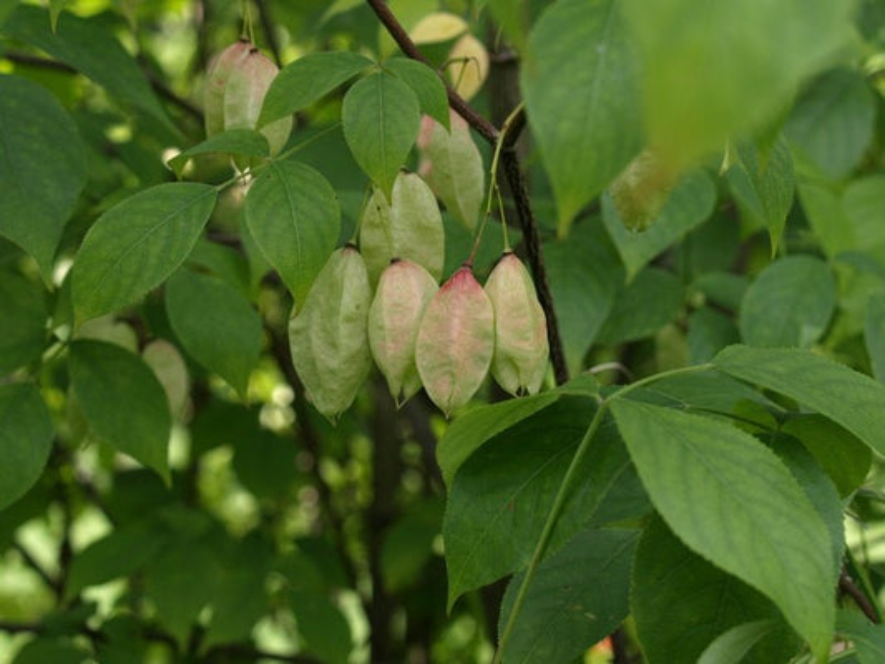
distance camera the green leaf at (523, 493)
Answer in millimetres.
The camera is 459 mm from the green leaf at (523, 493).
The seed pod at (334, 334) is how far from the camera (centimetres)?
50.1 cm.
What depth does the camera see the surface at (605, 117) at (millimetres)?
The depth is 366 mm.
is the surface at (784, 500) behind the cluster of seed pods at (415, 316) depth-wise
nope
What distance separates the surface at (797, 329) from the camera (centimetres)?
Maybe 66.3 cm.
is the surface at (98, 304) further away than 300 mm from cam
yep
